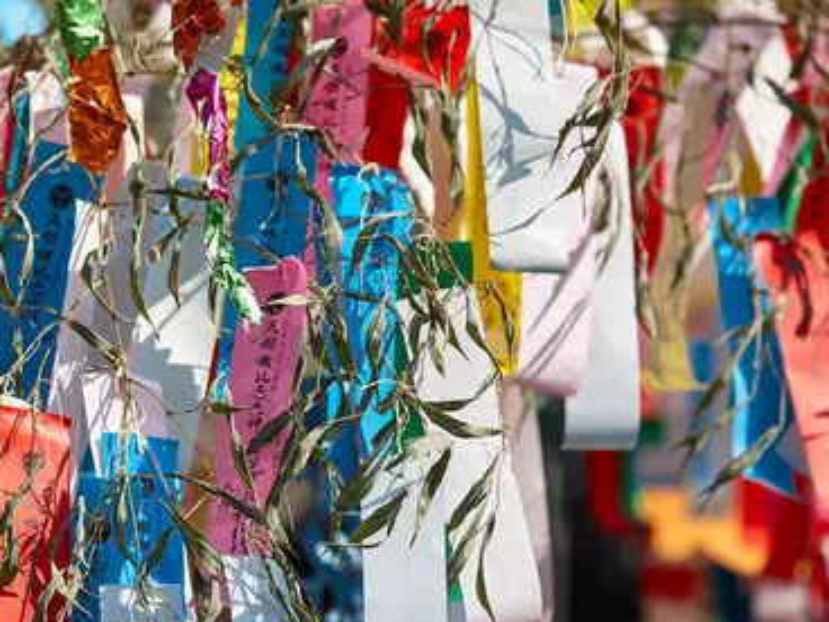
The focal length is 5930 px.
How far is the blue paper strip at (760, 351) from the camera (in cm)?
517.6
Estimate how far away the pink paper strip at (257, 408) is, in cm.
469.2
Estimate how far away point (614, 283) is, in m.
5.018
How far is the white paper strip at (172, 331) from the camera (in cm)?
484.3
